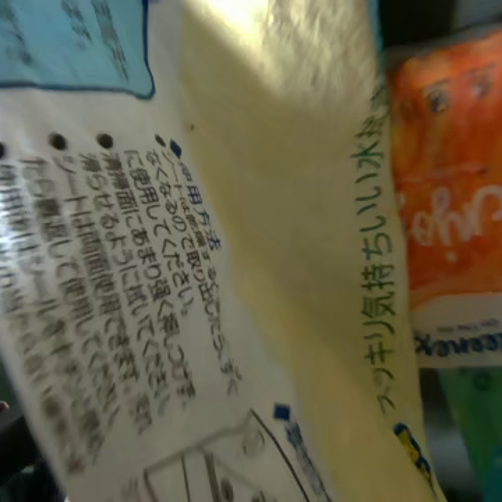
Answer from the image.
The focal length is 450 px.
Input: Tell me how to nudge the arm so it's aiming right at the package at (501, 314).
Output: The move is 0.05 m to the right and 0.02 m up.
